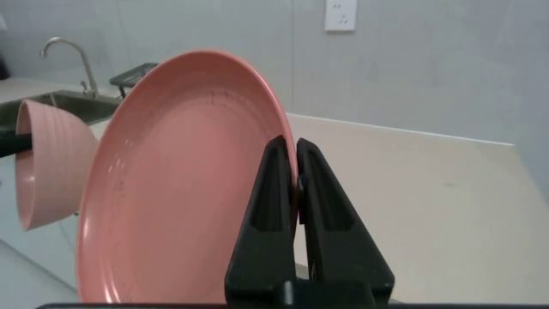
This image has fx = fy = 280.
Operator: Which is farther out, the pink plate at <180, 189> or the tap at <84, 63>? Return JSON.
Robot: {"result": "tap"}
Operator: camera to the surface at <526, 236> distance pls
Give it in centimetres. Return JSON.
Robot: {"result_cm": 42.4}
Operator: Camera-to-surface at <408, 46> range in centimetres? Return JSON.
Robot: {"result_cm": 71.4}
Operator: Between the surface at <291, 86> and the surface at <205, 71>, which is nearer the lens? Return JSON.
Robot: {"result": "surface at <205, 71>"}
Operator: Compare the depth of the surface at <45, 289> and the surface at <145, 184>; which is closer to the camera? Return JSON.
Robot: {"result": "surface at <145, 184>"}
